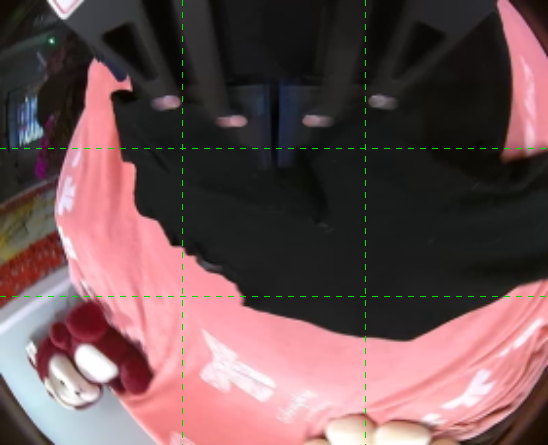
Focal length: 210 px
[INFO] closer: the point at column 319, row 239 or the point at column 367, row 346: The point at column 319, row 239.
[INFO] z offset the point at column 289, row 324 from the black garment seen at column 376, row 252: 3.9 in.
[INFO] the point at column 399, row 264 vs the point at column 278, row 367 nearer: The point at column 399, row 264.
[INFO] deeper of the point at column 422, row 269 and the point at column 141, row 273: The point at column 141, row 273.
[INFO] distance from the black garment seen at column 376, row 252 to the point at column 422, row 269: 1.5 in.
